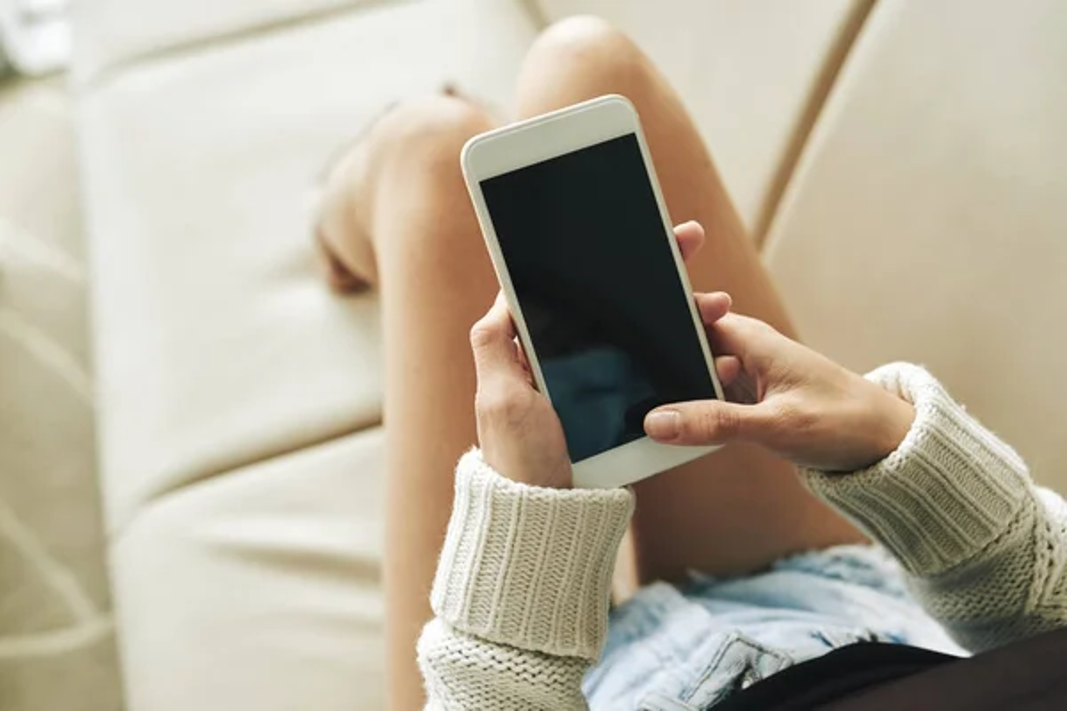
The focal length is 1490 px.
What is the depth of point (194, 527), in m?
0.825
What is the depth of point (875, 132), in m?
0.773
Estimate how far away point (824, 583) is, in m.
0.696
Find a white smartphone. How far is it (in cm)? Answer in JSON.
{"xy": [593, 281], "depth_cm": 61.6}
